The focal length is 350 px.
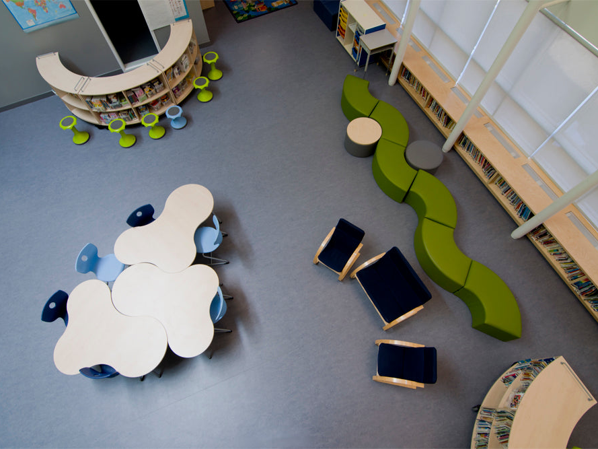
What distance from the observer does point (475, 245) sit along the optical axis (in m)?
4.91

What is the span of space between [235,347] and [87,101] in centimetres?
448

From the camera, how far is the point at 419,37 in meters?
6.11

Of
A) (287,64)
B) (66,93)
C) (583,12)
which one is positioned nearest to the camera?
(583,12)

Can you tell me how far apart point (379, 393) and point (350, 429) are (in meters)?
0.51

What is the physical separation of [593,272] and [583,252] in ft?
0.80

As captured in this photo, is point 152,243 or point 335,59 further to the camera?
point 335,59

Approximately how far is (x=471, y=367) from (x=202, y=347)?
313 centimetres

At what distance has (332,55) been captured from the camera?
6672 millimetres

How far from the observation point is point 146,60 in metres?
6.37

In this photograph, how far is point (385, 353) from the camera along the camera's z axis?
4043 millimetres

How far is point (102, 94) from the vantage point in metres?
5.23

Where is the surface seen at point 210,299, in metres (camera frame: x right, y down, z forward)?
(-1.02, 0.85, 3.91)

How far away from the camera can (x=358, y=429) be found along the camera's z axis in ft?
12.8

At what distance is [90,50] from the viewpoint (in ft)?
19.0

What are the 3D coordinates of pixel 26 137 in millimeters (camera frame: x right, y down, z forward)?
(-4601, -1465, 5669)

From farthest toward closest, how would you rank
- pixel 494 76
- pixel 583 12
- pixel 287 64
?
1. pixel 287 64
2. pixel 494 76
3. pixel 583 12

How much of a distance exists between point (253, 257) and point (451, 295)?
104 inches

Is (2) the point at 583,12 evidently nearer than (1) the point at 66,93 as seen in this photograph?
Yes

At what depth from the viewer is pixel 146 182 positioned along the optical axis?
17.5 ft

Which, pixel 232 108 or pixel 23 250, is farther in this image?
pixel 232 108

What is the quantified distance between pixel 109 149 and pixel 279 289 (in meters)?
3.73

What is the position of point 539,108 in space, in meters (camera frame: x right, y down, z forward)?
(2.99, -1.45, 4.46)
